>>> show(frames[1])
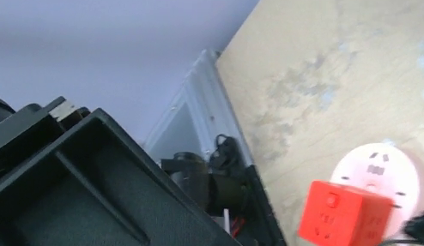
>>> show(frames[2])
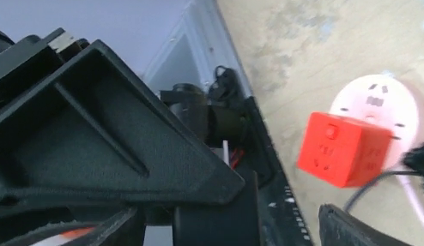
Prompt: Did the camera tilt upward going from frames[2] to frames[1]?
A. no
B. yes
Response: B

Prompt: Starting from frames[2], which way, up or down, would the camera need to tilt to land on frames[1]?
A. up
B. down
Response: A

